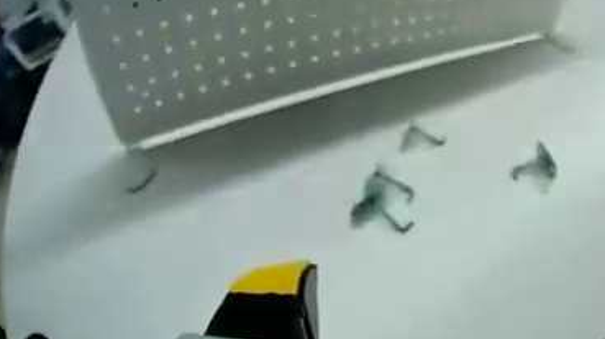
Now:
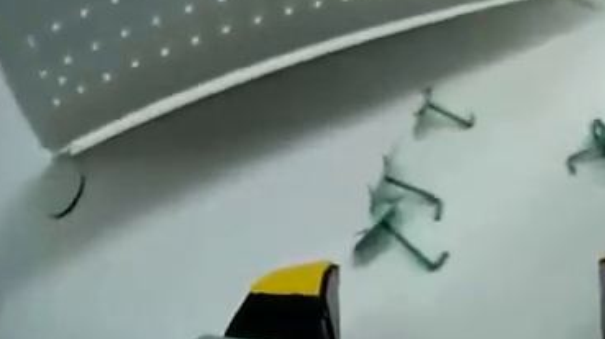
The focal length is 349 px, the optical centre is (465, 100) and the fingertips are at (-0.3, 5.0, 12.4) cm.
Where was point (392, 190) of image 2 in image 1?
[379, 181]
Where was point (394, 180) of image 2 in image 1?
[381, 175]
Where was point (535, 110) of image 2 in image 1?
[495, 135]
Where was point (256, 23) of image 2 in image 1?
[272, 72]
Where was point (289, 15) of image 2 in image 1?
[294, 67]
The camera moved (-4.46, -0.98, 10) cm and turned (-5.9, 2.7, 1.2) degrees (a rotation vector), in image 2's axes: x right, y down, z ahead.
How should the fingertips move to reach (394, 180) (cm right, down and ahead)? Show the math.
In image 1: (381, 175)
Lens distortion: small
Without the rotation = (381, 175) rotated by (5.9, -2.7, -1.2) degrees = (366, 141)
Shift in y = 141 - 180 = -39 px
Pixels from centre = 141 - 100 = 41 px
Depth = (focal length * move down - pixels from centre * move ahead) / shift = (349 * (-0.98) - 41 * 10) / (-39) = (-342.02 - 410) / (-39) = -752.02 / (-39) = 19.3 cm
Right of the camera ≈ -4.1 cm
Down from the camera ≈ 4.6 cm
From the fingertips = (right, down, depth) - fingertips = (-4.1, 4.6, 19.3) - (-0.3, 5.0, 12.4) = (-3.8, -0.4, 6.9) cm
Between the fingers? no
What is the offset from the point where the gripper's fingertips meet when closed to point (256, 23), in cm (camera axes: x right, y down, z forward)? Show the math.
In image 1: (272, 72)
Lens distortion: too large to triangulate
Depth by eye ≈ 22.3 cm
Right of the camera ≈ -15.6 cm
Down from the camera ≈ -5.8 cm
From the fingertips = (right, down, depth) - fingertips = (-15.6, -5.8, 22.3) - (-0.3, 5.0, 12.4) = (-15.3, -10.8, 9.9) cm
Between the fingers? no
